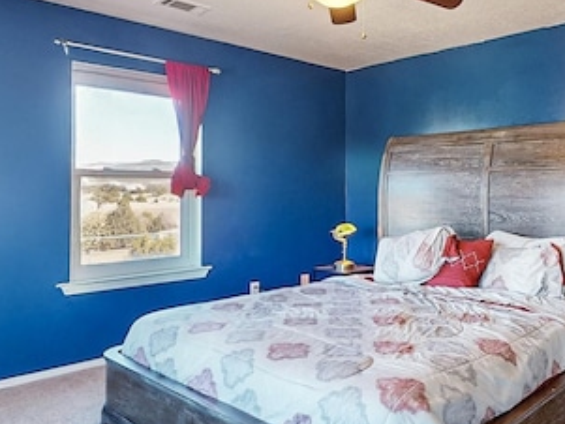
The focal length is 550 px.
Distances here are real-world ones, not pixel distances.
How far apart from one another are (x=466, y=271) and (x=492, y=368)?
1.45 meters

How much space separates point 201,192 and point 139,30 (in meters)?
1.32

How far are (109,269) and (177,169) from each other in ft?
2.90

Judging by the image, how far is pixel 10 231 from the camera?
3.89 m

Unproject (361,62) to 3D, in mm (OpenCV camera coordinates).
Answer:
(800, -1487, 5298)

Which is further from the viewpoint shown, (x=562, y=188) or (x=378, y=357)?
(x=562, y=188)

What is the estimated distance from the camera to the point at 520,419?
6.77 feet

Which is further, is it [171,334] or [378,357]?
[171,334]

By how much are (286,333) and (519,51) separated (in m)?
3.03

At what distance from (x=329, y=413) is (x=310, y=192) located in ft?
11.8

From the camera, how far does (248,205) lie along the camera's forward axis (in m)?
4.96

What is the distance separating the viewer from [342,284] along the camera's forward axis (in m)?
3.81

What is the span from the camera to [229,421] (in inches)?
87.1

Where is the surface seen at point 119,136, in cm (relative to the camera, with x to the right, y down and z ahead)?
(-119, -58, 434)

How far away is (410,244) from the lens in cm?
384

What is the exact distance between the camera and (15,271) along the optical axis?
12.9ft

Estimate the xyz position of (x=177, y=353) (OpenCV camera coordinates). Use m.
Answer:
(-0.46, 0.64, 2.65)

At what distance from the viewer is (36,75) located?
12.9 ft

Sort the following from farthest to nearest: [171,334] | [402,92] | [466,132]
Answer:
[402,92], [466,132], [171,334]

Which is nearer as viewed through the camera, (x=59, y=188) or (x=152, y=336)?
(x=152, y=336)

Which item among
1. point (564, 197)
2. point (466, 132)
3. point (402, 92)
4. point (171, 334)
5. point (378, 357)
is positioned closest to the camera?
point (378, 357)

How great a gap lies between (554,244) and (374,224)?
2.22 m

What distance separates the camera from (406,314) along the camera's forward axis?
2853 mm
